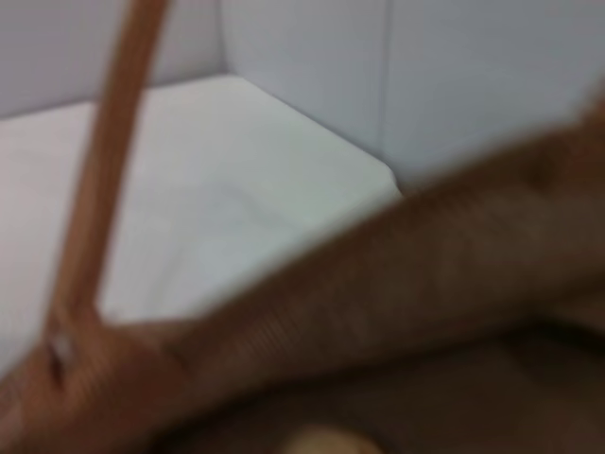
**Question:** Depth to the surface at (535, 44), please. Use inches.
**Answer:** 15.0

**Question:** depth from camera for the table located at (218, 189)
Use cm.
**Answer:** 53.9

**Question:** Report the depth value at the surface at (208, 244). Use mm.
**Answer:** 460

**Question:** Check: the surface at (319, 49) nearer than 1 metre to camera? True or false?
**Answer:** True

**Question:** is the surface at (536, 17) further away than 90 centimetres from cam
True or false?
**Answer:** False

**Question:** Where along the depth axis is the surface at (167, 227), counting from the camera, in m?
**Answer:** 0.485

